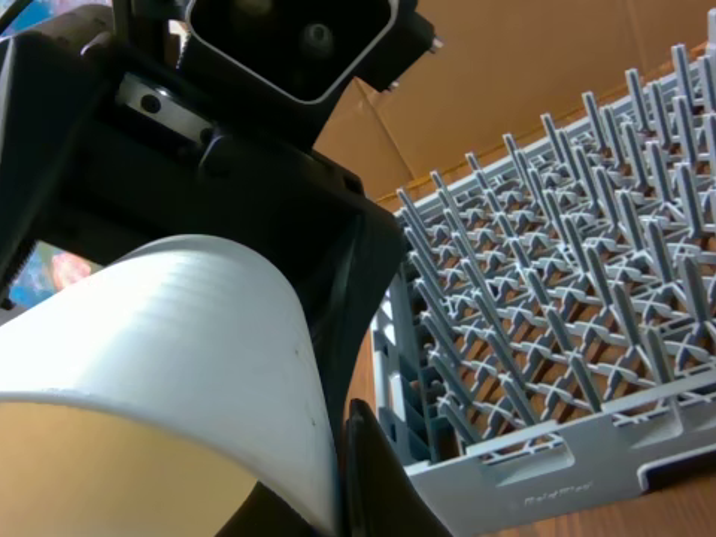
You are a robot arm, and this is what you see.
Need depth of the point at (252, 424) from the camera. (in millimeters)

67

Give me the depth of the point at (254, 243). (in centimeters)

16.0

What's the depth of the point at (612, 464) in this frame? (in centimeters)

35.3

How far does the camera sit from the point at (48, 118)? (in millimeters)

104

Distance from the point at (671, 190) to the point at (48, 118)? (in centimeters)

59.5

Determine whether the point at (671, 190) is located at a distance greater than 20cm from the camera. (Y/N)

Y.

